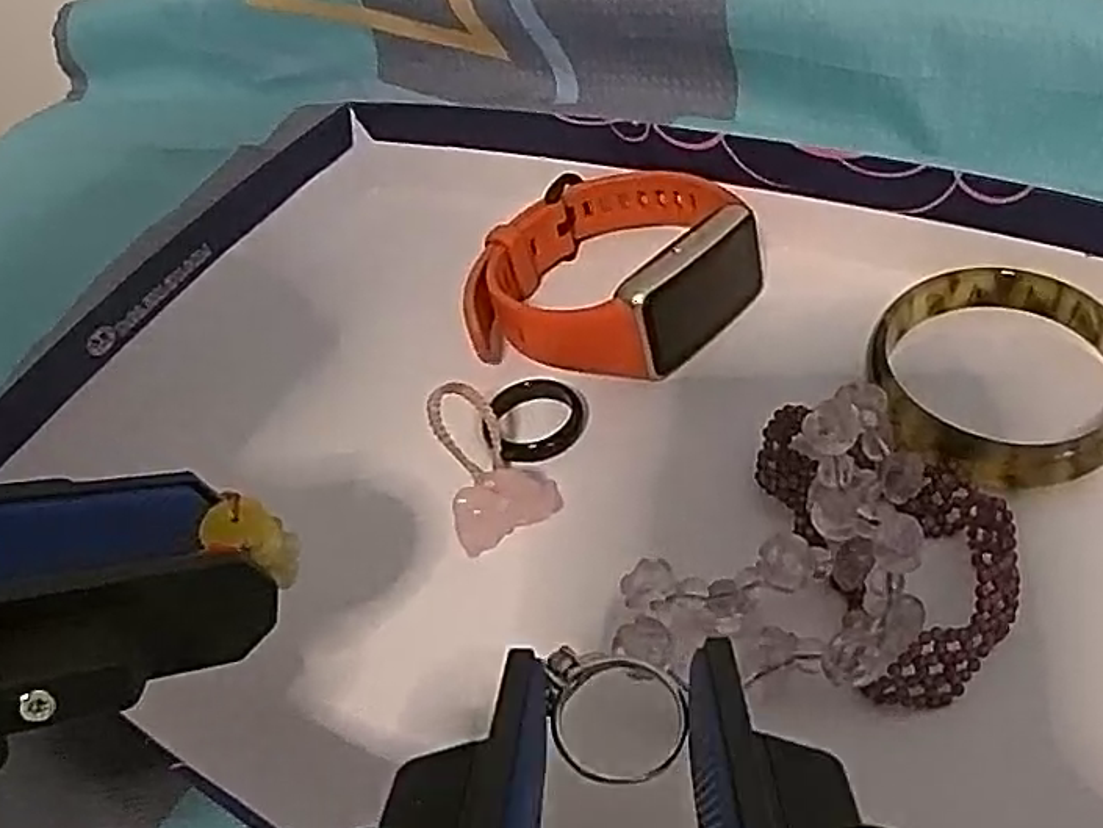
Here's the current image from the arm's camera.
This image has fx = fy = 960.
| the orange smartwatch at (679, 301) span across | 2.7 inches |
